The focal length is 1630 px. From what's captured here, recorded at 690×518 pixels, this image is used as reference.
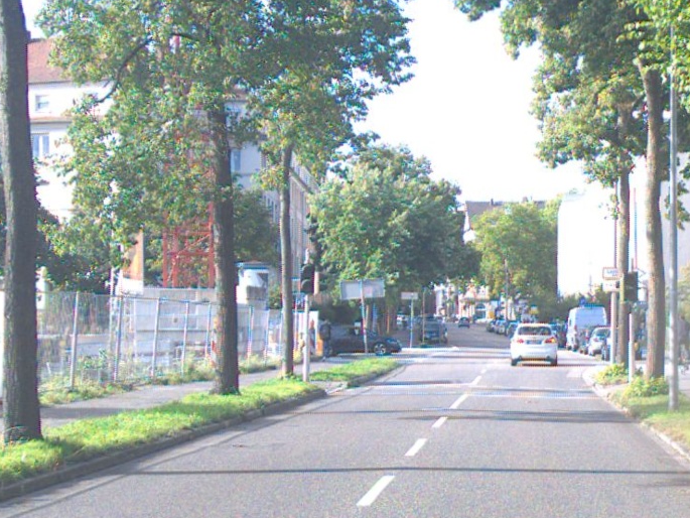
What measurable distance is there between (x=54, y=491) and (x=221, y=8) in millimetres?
14068

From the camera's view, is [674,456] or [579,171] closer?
[674,456]

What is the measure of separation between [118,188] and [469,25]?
11765mm

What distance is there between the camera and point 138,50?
104 ft

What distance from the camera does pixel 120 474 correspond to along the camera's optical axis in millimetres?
18144

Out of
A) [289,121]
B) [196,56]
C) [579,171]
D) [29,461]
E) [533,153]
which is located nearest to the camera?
[29,461]

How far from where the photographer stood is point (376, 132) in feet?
121

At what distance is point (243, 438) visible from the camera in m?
24.1

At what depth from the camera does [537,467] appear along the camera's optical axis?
1822 centimetres

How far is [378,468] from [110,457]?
3432 millimetres

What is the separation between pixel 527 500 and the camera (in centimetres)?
1467

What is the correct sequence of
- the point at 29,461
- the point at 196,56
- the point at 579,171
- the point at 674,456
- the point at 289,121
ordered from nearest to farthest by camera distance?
the point at 29,461
the point at 674,456
the point at 196,56
the point at 289,121
the point at 579,171

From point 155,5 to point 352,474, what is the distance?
14.0m

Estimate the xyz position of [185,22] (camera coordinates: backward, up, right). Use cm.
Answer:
(-2938, 395, -275)

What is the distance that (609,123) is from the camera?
46.6 meters

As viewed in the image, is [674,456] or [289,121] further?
[289,121]

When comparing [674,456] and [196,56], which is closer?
[674,456]

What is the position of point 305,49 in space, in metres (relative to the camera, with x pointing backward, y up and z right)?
(-30.21, 3.64, -0.68)

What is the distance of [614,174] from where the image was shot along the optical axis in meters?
46.1

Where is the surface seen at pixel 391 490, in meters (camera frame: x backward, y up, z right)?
(-15.49, -2.10, 0.44)

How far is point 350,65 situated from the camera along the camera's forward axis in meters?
31.1

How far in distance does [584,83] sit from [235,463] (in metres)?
27.8

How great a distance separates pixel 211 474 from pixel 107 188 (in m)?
12.3
